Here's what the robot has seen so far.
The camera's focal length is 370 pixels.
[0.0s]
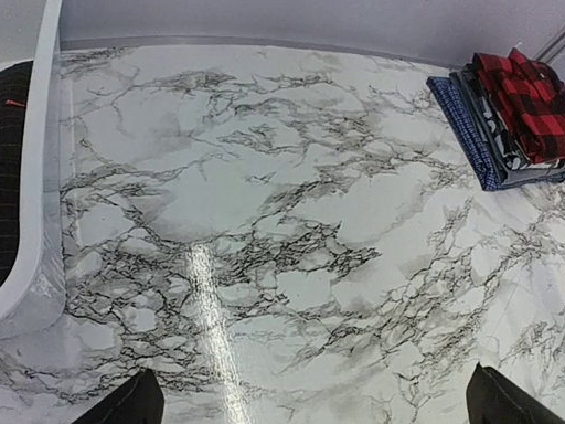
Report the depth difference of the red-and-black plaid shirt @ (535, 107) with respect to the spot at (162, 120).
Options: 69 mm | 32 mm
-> 69 mm
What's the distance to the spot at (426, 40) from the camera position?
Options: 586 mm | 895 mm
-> 586 mm
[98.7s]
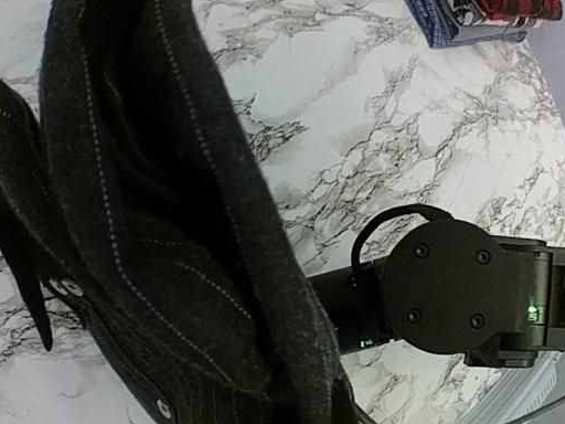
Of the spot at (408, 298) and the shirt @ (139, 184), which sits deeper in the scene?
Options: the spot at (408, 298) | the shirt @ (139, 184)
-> the spot at (408, 298)
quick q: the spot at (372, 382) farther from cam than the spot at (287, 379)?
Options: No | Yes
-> Yes
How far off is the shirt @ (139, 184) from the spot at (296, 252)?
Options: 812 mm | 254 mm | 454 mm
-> 254 mm
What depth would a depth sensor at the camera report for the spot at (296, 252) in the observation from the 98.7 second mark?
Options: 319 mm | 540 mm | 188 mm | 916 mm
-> 319 mm
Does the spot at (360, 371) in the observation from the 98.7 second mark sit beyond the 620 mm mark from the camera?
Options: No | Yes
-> No
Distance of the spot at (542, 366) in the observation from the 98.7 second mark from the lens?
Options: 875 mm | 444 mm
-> 444 mm
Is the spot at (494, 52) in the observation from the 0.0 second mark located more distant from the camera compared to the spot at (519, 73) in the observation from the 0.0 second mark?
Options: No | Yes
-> Yes
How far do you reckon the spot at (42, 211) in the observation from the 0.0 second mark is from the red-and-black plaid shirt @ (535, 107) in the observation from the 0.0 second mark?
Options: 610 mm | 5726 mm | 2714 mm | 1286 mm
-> 610 mm
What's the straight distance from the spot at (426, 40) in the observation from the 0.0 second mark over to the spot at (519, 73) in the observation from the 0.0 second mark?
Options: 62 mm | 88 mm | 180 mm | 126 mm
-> 180 mm
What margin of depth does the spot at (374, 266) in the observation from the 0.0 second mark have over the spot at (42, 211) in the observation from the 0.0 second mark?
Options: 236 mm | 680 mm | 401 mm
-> 236 mm
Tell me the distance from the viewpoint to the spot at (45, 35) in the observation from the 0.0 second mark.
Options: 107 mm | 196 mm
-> 196 mm
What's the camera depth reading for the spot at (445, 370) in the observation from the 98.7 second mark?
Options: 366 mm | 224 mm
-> 366 mm
